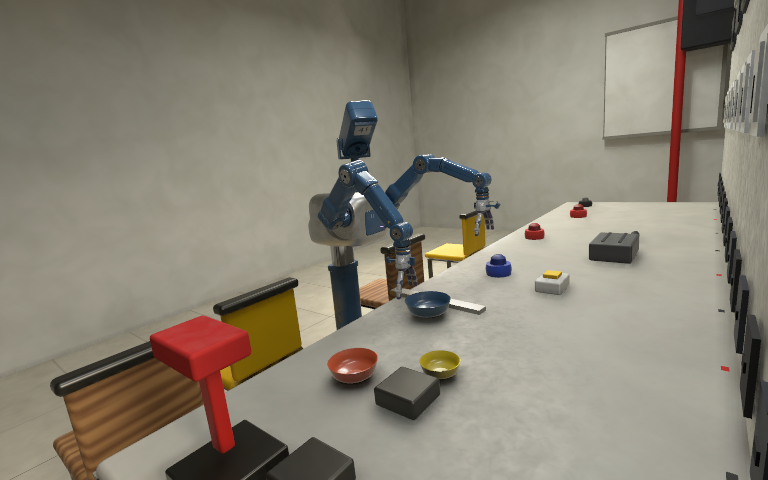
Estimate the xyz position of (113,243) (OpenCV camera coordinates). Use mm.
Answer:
(-2556, 33, 3710)

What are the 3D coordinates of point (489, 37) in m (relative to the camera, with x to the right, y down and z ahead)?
(1.648, -3.163, 6.135)

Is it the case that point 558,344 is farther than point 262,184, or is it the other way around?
point 262,184

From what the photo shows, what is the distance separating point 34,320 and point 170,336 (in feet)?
12.003

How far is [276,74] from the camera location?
16.350 feet

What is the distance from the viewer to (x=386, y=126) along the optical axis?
22.135 ft

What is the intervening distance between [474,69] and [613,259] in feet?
17.710

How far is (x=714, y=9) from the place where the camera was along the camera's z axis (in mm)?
4211

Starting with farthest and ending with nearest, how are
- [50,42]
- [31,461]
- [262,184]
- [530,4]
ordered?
[530,4], [262,184], [50,42], [31,461]

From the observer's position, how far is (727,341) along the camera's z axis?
109.5cm

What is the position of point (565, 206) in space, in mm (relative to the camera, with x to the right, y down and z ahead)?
(1601, -295, 3464)

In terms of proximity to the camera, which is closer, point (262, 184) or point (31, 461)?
point (31, 461)

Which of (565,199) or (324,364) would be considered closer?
(324,364)

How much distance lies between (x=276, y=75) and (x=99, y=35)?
1898 mm

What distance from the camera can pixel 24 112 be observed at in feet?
10.411

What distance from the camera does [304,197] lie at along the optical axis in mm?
5454

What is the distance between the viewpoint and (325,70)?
5.609 meters

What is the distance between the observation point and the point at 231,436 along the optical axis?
77.1 centimetres

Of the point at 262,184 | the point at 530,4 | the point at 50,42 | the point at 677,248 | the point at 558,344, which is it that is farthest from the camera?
the point at 530,4

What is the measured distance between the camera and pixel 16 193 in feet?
10.386

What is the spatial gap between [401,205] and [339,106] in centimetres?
215.9

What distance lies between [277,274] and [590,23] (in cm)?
536.6

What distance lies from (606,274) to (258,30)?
187.36 inches
